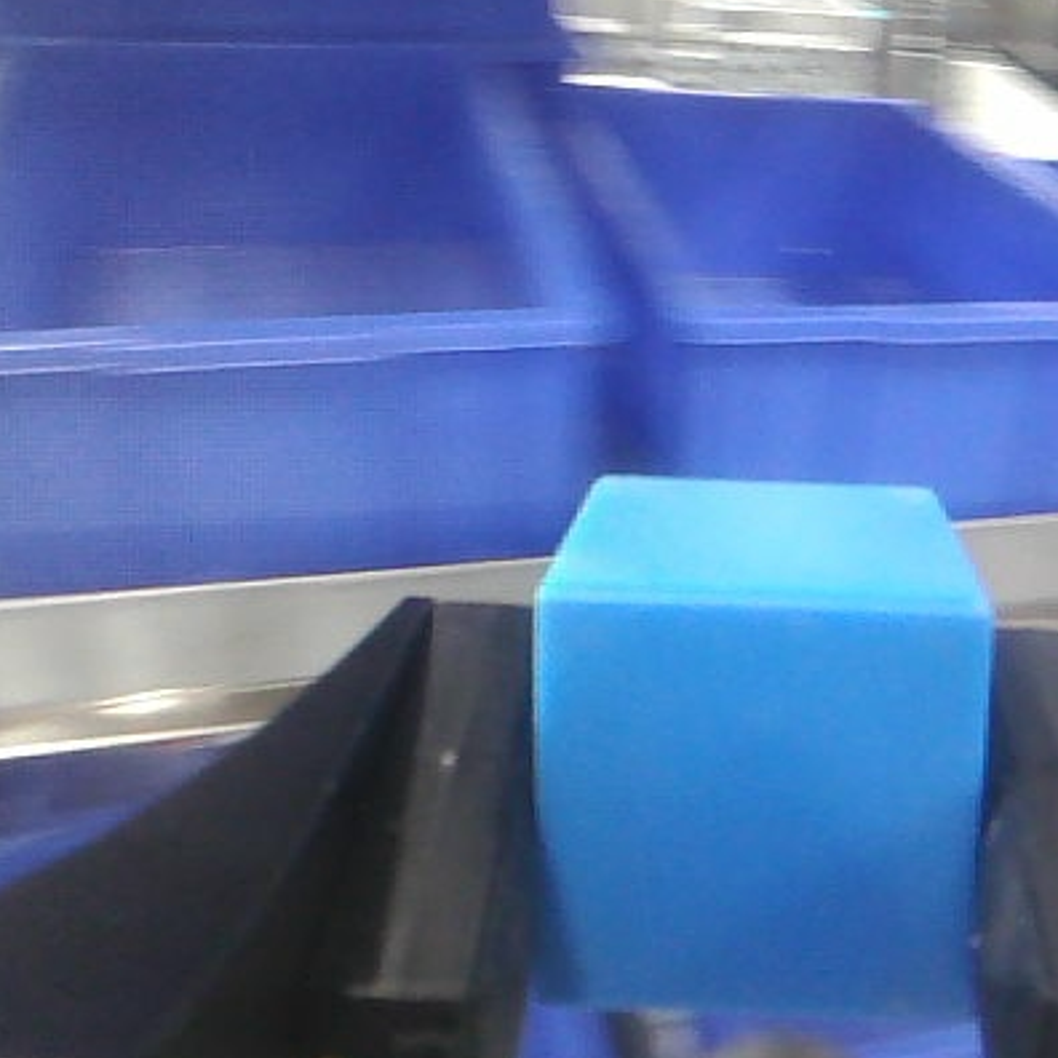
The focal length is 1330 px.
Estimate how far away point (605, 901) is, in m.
0.107
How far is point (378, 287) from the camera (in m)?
1.001
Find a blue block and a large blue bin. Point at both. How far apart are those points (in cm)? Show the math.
Blue block: pixel (762, 698), depth ≈ 10.0 cm
Large blue bin: pixel (316, 279), depth ≈ 100.9 cm
Offset across the image ≈ 33.4 cm
Depth offset = 100.9 - 10.0 = 90.9 cm
Total distance = √(offset across the image² + depth offset²) = √(33.4² + 90.9²) = 96.8 cm
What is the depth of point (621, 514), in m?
0.113
